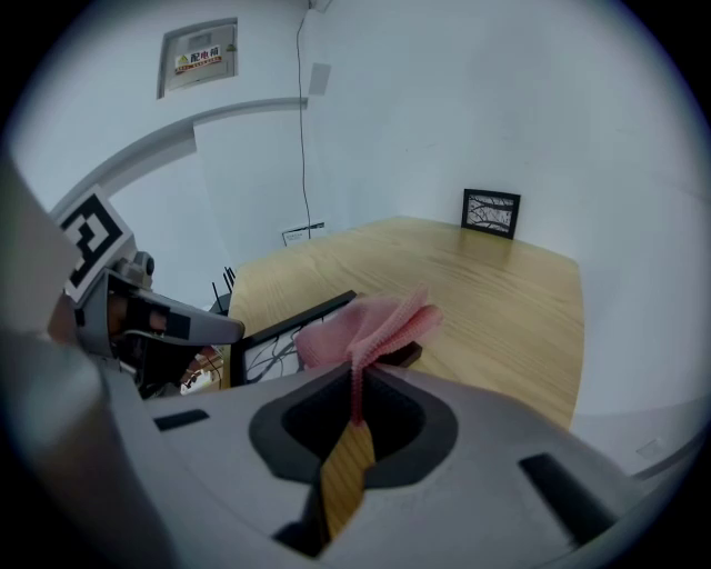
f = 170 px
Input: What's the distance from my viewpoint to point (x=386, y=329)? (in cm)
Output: Approximately 10.1 cm.
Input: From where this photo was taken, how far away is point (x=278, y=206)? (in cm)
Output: Maybe 89.1 cm.
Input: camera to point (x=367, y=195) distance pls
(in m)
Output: 0.754 m or so.
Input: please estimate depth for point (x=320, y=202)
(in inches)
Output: About 39.7 in.
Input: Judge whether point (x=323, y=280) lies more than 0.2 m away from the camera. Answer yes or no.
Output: yes
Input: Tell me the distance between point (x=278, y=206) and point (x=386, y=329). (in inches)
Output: Approximately 40.9 in.
